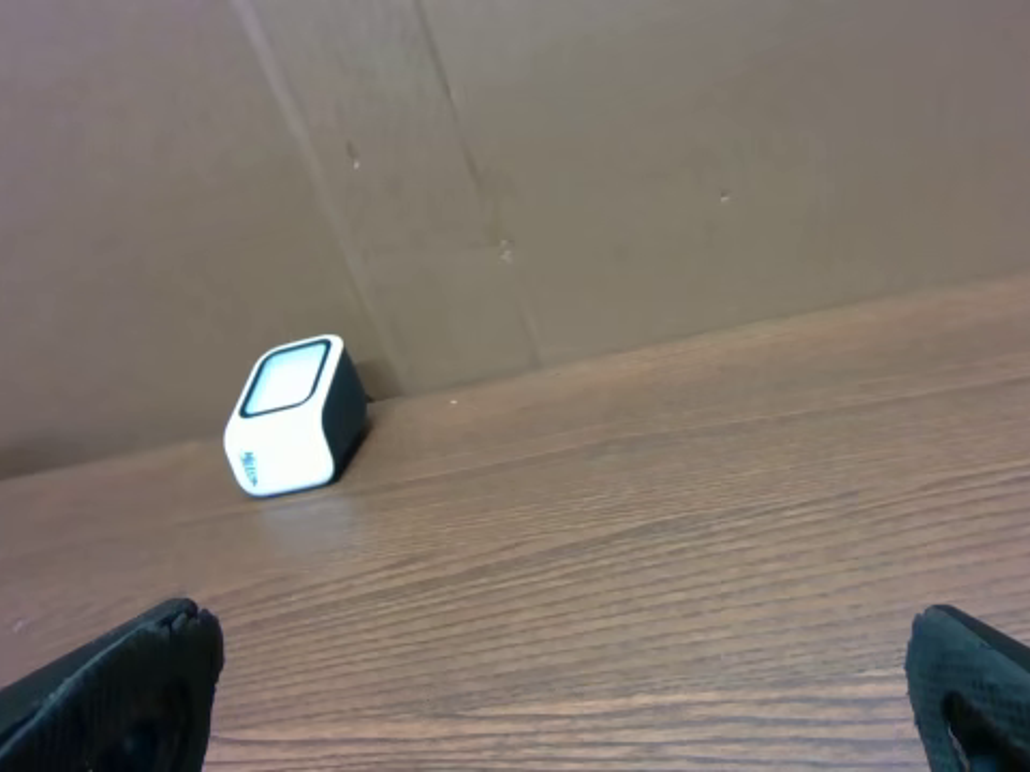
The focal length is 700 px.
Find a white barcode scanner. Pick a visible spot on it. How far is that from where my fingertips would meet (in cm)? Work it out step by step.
Where the fingertips would meet: pixel (576, 637), depth ≈ 9.5 cm
White barcode scanner: pixel (295, 427), depth ≈ 54.7 cm
Forward = object depth - fingertip depth = 54.7 - 9.5 = 45.2 cm
Right of the fingertips ≈ -22.2 cm
Down from the fingertips ≈ 0.1 cm
Distance = √(forward² + right² + down²) = √(45.2² + (-22.2)² + 0.1²) = 50.4 cm
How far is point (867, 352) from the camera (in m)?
0.510
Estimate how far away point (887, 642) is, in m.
0.293
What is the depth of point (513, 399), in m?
0.610
